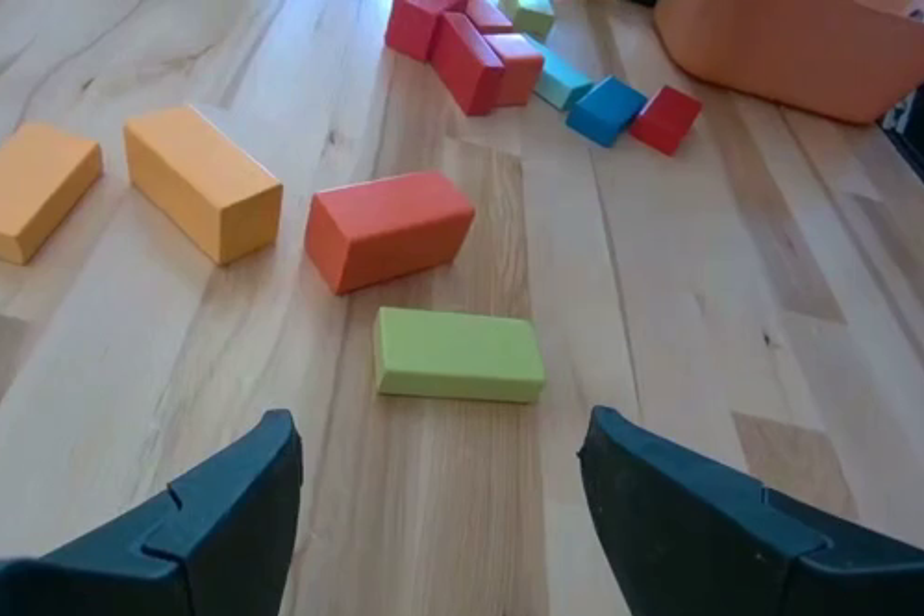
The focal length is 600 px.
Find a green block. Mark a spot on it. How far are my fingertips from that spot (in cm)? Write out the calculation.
Where the fingertips would meet: pixel (440, 443), depth ≈ 11.0 cm
Green block: pixel (458, 356), depth ≈ 21.3 cm
Forward = object depth - fingertip depth = 21.3 - 11.0 = 10.3 cm
Right of the fingertips ≈ 1.6 cm
Down from the fingertips ≈ -1.3 cm
Distance = √(forward² + right² + down²) = √(10.3² + 1.6² + (-1.3)²) = 10.5 cm
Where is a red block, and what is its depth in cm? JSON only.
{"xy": [389, 230], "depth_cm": 22.5}
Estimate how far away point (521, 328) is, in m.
0.228
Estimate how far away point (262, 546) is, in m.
0.081
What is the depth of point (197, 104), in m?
0.293
